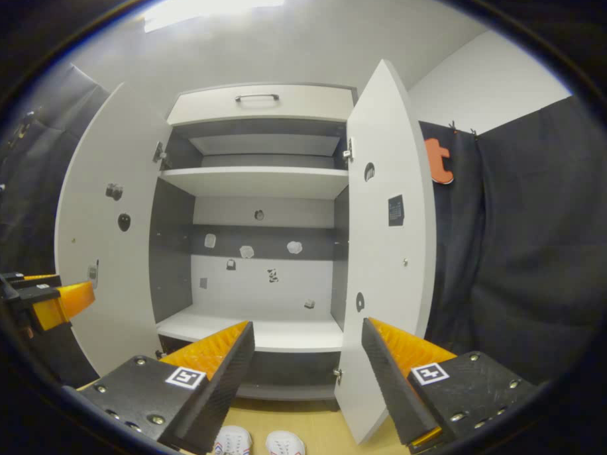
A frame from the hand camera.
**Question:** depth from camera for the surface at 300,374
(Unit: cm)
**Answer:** 51.5

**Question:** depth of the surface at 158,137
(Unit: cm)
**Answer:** 40.6

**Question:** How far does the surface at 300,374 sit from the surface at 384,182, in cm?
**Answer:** 64.5

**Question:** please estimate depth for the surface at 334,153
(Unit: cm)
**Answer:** 66.8

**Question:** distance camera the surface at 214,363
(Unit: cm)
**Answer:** 8.0

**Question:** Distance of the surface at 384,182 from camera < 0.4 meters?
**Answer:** Yes

